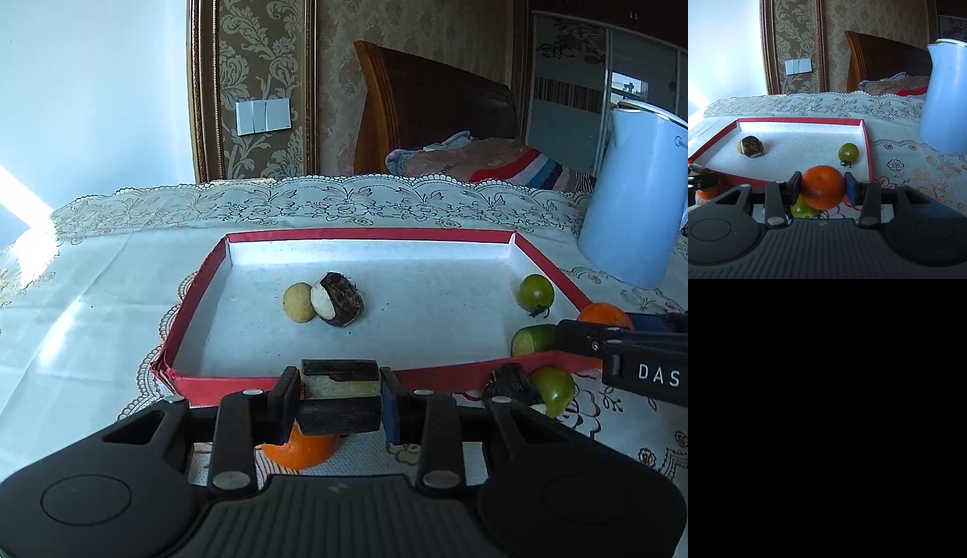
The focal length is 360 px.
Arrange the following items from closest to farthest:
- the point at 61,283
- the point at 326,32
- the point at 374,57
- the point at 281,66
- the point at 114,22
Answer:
the point at 61,283
the point at 114,22
the point at 281,66
the point at 326,32
the point at 374,57

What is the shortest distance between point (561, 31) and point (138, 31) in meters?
3.728

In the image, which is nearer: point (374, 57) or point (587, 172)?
point (374, 57)

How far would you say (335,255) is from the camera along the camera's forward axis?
1.194 ft

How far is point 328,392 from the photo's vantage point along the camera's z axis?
13.6 cm

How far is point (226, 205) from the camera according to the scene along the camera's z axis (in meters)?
0.509

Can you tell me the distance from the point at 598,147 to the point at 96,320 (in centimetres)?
388.8

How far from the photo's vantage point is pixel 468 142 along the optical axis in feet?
5.003

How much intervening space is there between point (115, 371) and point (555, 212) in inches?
26.96

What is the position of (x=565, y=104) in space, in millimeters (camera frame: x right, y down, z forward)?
(2203, -1750, 2757)

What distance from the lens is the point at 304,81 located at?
0.938 m

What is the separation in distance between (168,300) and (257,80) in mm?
762

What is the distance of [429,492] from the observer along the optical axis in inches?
2.24

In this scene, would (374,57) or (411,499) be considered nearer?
(411,499)

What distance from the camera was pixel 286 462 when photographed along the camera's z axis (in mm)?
161

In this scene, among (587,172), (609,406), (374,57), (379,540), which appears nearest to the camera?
(379,540)

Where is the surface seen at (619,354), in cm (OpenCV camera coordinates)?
(11.8, 3.1, 11.7)

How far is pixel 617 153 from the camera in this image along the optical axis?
1.116 ft

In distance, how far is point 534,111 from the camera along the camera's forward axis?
9.866 ft

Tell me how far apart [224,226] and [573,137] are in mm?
3690

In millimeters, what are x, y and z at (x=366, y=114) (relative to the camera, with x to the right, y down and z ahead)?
(83, -585, 1177)

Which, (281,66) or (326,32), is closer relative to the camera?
(281,66)

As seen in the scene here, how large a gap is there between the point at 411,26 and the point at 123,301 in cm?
157.9
